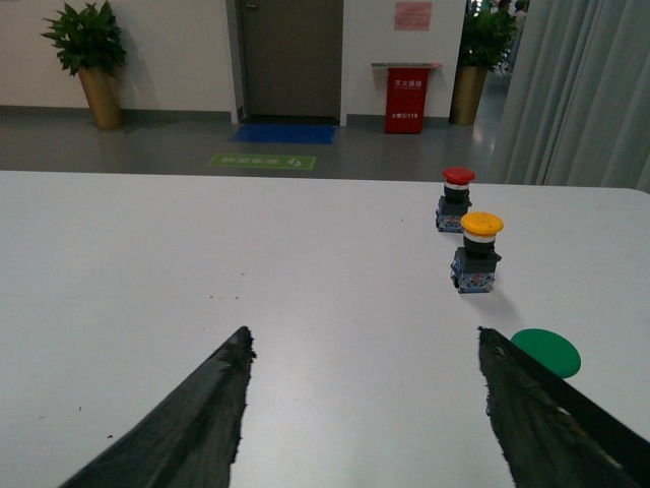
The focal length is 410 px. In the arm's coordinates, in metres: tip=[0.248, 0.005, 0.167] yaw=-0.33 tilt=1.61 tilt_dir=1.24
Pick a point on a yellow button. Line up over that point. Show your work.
Yellow button: pixel (479, 252)
Spot straight below the gripper: below the image
Offset right in the image ≈ 0.134 m
Offset up in the image ≈ 0.255 m
Image right, in the arm's axes = (cos(yaw), sin(yaw)) = (cos(-0.33), sin(-0.33)) = (0.946, -0.324)
Image up, in the arm's axes = (-sin(yaw), cos(yaw)) = (0.324, 0.946)
Move = offset right × image right + offset up × image up = 0.134 × (0.946, -0.324) + 0.255 × (0.324, 0.946) = (0.209, 0.198) m
New position = tip + move = (0.248, 0.005) + (0.209, 0.198) = (0.457, 0.203) m
Distance to move = √(0.209² + 0.198²) = 0.288 m
Already lined up (within 0.02 m)? 0.288 ≥ 0.02, so no
